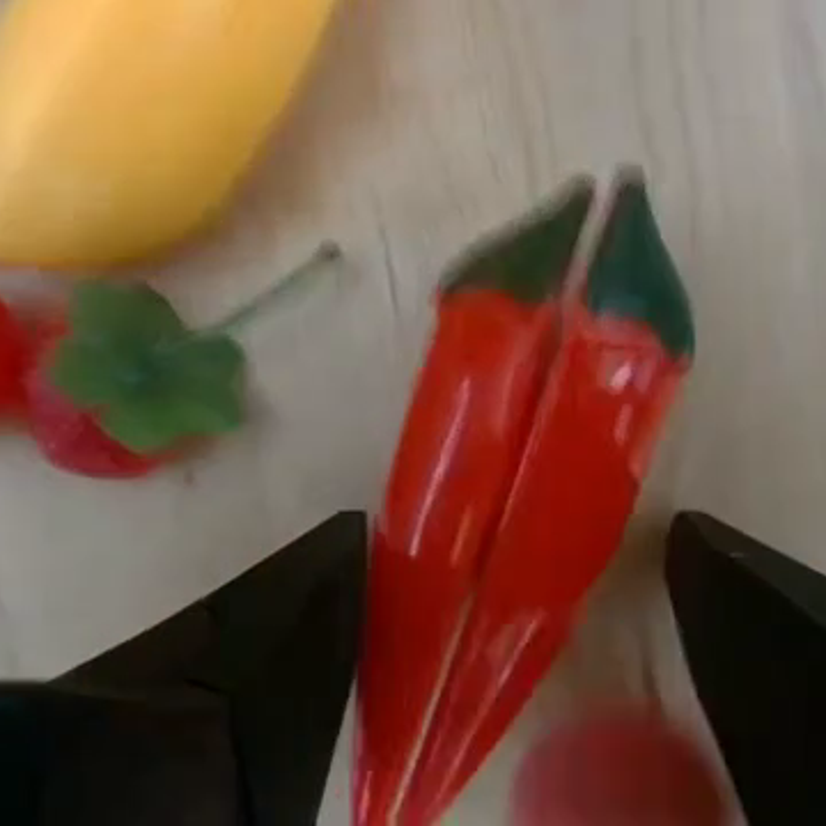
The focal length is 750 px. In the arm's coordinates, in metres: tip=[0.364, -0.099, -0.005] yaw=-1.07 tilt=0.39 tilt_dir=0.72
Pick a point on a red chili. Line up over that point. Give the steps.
Red chili: pixel (524, 496)
Spot straight below the gripper: (516, 550)
Gap right in the image ≈ 0.001 m
Gap up in the image ≈ 0.010 m
Image right, in the arm's axes = (cos(yaw), sin(yaw)) = (cos(-1.07), sin(-1.07)) = (0.480, -0.877)
Image up, in the arm's axes = (-sin(yaw), cos(yaw)) = (0.877, 0.480)
Move = gap right · image right + gap up · image up = 0.001 · (0.480, -0.877) + 0.010 · (0.877, 0.480) = (0.009, 0.004) m
New position = tip + move = (0.364, -0.099) + (0.009, 0.004) = (0.373, -0.095) m
Distance to move = √(0.009² + 0.004²) = 0.010 m
Lined up before moving (within 0.02 m)? 0.010 < 0.02, so yes
